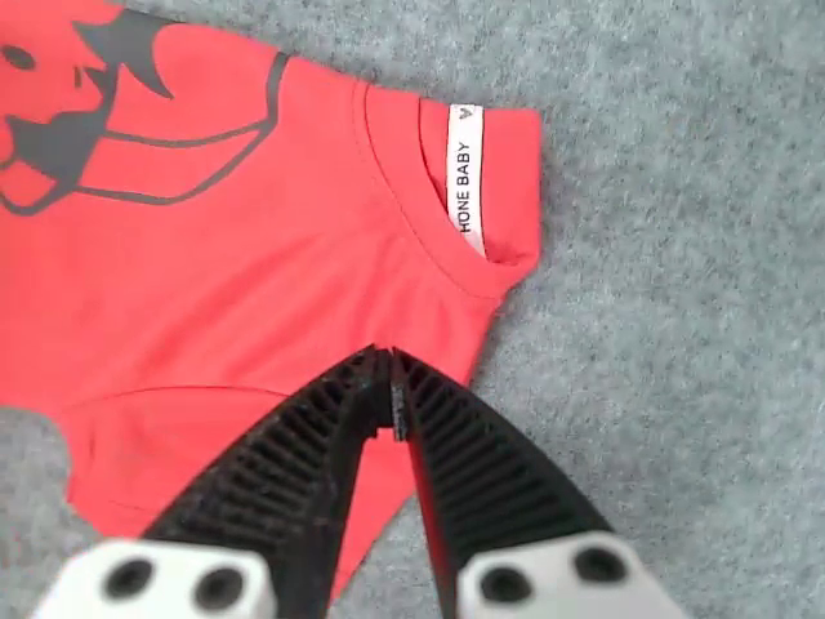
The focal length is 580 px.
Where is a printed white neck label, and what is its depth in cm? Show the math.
Location: (464, 169)
Edges: (464, 104), (465, 239)
Apparent size = √((465 - 464)² + (239 - 104)²) = 135 px
Actual size ≈ 4.4 cm
Distance = focal length · actual size / apparent size = 580 · 4.4 / 135 = 18.9 cm
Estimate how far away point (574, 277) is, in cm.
22.2
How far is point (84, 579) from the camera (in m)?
0.073
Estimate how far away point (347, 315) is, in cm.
22.1
